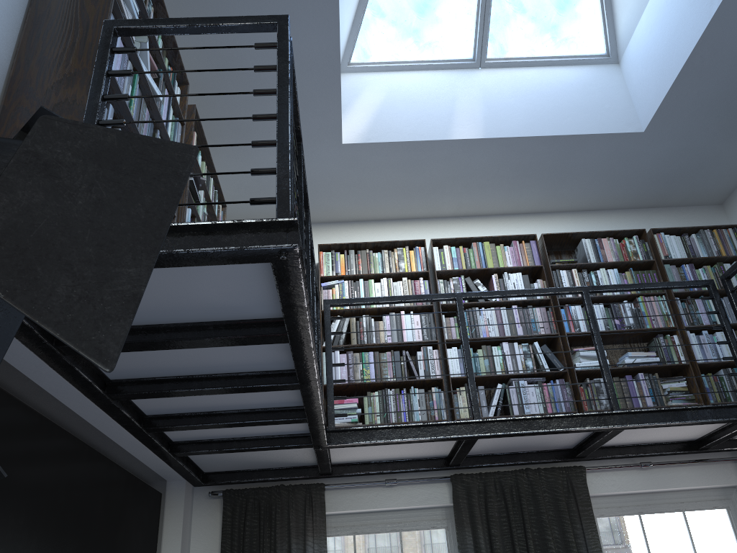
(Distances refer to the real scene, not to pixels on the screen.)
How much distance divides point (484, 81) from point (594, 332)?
2.10 metres

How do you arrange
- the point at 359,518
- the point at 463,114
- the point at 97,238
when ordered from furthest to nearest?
the point at 463,114
the point at 359,518
the point at 97,238

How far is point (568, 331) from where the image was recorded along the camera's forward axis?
4724 millimetres

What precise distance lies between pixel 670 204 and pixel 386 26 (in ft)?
9.59

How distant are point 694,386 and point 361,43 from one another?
3.50 metres

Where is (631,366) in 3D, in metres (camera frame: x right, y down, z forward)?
(1.90, 0.83, 4.61)

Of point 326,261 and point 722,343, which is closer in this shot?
point 722,343

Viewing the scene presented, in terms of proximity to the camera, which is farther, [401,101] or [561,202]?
[561,202]

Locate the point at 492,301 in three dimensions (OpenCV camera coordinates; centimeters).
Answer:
(94, 38, 482)

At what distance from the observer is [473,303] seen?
4810 mm

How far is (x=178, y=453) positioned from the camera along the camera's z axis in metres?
3.59

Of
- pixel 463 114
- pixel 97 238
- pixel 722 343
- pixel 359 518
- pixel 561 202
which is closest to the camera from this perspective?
pixel 97 238

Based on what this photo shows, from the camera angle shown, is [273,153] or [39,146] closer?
[39,146]

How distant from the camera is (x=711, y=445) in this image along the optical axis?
4399 millimetres

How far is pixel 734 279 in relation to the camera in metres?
4.99

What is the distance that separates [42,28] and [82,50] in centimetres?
19

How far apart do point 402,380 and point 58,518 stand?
2439mm

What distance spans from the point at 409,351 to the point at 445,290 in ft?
1.78

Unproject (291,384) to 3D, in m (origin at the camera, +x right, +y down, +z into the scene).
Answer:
(-0.33, 0.56, 2.68)

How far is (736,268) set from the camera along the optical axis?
4.01m

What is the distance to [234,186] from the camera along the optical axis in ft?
16.2

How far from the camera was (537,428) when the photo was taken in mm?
3709

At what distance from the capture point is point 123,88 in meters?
2.43
